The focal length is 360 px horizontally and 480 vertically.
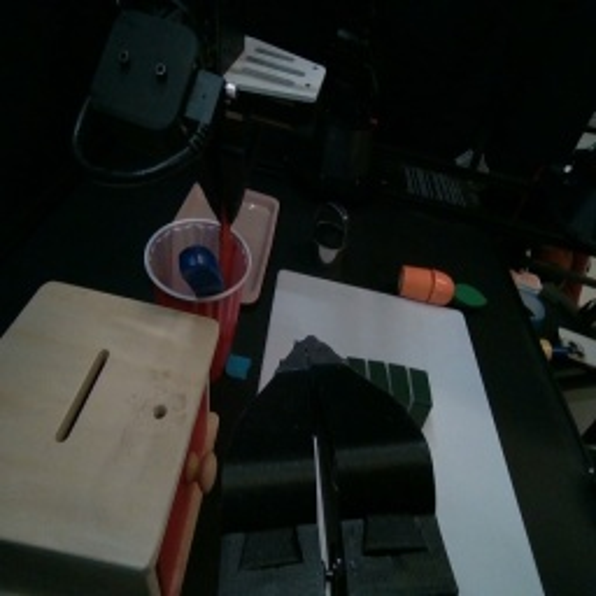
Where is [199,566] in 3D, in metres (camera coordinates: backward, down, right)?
(-0.296, 0.164, -0.083)

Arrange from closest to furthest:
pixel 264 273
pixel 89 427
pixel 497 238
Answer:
pixel 89 427 → pixel 264 273 → pixel 497 238

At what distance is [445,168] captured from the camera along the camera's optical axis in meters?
0.85

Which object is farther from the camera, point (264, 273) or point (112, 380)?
point (264, 273)

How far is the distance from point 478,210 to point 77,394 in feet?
2.50

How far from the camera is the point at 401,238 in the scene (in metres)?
0.67

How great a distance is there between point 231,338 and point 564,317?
82.2 cm

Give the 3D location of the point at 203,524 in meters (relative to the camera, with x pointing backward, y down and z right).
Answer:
(-0.316, 0.147, -0.084)

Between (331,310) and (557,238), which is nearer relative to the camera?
(331,310)

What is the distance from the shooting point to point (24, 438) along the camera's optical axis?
218mm

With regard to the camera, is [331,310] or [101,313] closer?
[101,313]

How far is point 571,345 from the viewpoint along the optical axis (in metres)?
0.77

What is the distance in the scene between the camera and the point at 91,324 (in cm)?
27.9

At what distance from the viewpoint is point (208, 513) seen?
32.3 cm

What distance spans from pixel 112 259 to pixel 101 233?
0.06 meters

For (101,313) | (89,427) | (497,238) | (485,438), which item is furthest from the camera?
(497,238)

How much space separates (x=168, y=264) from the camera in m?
0.37

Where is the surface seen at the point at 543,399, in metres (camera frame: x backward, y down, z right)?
(-0.478, 0.096, 0.330)

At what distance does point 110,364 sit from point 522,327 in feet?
1.91

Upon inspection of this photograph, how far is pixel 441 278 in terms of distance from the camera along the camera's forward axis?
53.5 centimetres

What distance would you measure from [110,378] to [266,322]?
244 millimetres

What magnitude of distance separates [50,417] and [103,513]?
0.07 meters

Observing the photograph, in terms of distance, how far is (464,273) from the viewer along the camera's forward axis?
2.064 feet
